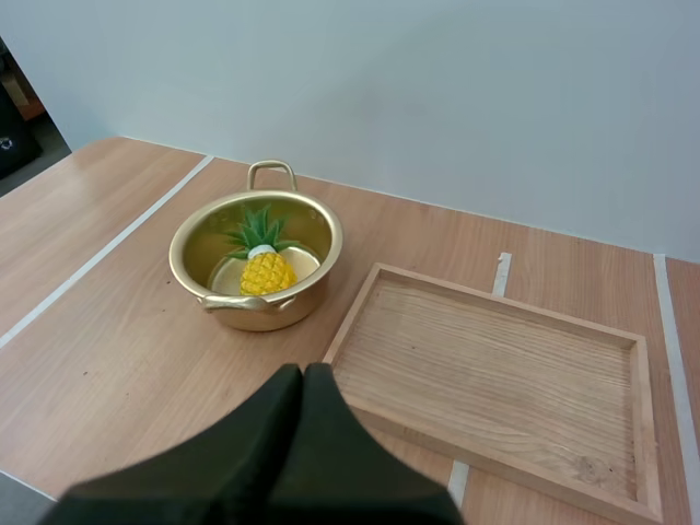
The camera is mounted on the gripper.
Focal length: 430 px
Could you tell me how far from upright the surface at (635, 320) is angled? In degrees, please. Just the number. 90
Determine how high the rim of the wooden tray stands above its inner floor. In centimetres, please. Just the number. 1.6
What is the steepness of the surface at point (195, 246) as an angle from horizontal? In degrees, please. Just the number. 82
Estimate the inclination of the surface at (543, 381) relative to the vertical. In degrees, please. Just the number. 89
